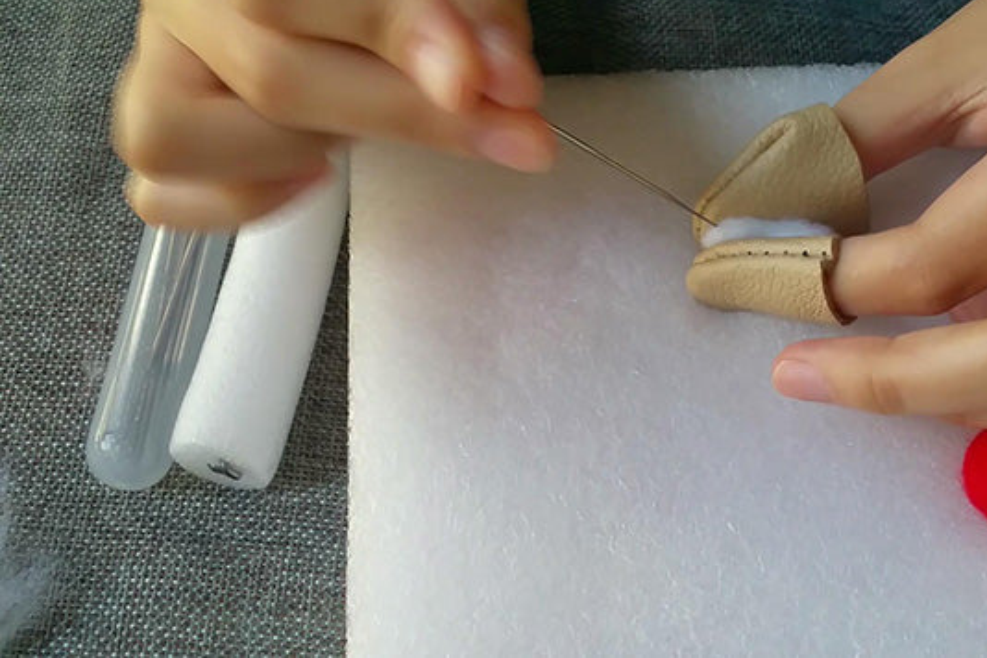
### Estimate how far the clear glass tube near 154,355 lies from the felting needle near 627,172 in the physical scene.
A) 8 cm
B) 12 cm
B

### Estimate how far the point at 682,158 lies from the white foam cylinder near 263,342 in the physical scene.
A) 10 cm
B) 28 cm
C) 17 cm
A

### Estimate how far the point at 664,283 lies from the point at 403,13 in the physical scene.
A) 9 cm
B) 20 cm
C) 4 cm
A

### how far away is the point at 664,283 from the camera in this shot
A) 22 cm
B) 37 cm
B

